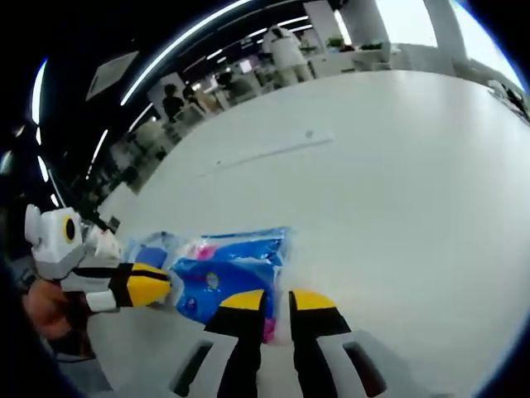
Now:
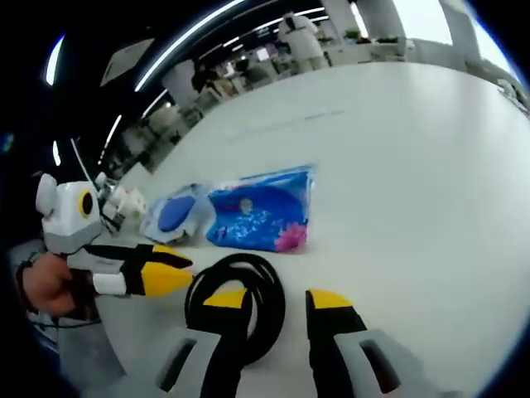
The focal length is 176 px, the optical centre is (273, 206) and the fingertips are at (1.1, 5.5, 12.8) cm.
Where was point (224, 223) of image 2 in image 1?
[192, 296]
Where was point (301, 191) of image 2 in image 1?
[267, 276]
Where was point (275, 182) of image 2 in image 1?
[240, 260]
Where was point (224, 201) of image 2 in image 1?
[189, 273]
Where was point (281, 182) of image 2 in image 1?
[246, 260]
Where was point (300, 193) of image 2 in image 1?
[266, 277]
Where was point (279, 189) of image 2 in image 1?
[244, 269]
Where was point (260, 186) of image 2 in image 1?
[225, 262]
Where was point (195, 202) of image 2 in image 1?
[166, 258]
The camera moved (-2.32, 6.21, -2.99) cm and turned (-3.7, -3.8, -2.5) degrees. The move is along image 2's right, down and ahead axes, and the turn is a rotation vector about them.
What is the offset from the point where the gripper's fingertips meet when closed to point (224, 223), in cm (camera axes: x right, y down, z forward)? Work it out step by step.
Same point in image 1: (192, 296)
Lens distortion: too large to triangulate
Estimated depth ≈ 20.3 cm
Right of the camera ≈ -5.9 cm
Down from the camera ≈ 2.0 cm
From the fingertips = (right, down, depth) − fingertips = (-5.9, 2.0, 20.3) − (1.1, 5.5, 12.8) = (-7.0, -3.5, 7.5) cm
Between the fingers? no
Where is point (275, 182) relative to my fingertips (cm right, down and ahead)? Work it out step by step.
Same point in image 1: (240, 260)
Lens distortion: small
With the camera's turn undone = (240, 260) rotated by (3.7, 3.8, 2.5) degrees = (250, 246)
Parallax in y = 246 − 182 = 64 px
Pixels from centre = 246 − 206 = 40 px
Depth = (focal length × move down − pixels from centre × move ahead) ÷ parallax = (176 × 6.21 − 40 × (-2.99)) ÷ 64 = (1092.96 − (-119.6)) ÷ 64 = 1212.56 ÷ 64 = 18.9 cm
Right of the camera = (x − centre x) × depth ÷ focal length = (275 − 273) × 18.9 ÷ 176 = 0.2 cm
Down from the camera = (y − centre y) × depth ÷ focal length = (182 − 206) × 18.9 ÷ 176 = -2.6 cm
From the fingertips = (right, down, depth) − fingertips = (0.2, -2.6, 18.9) − (1.1, 5.5, 12.8) = (-0.9, -8.1, 6.1) cm
Between the fingers? no
